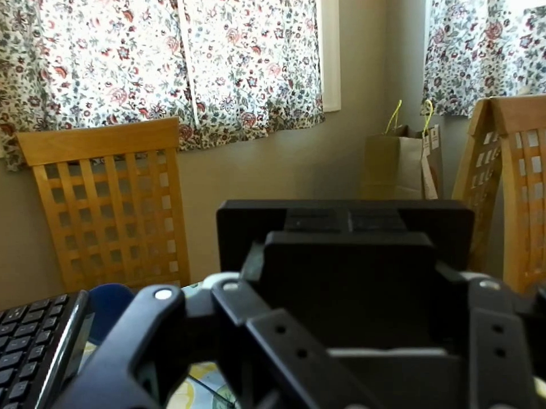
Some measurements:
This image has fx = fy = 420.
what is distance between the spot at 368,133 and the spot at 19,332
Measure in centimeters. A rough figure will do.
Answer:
Around 173 cm.
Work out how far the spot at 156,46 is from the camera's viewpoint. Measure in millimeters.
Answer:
Somewhere near 1287 mm.
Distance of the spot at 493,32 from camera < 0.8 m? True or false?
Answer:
false
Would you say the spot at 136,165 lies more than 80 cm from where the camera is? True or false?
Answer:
true
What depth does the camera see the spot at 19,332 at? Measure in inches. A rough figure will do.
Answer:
Looks like 12 in.
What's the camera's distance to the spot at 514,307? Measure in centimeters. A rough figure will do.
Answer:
It's about 12 cm away.
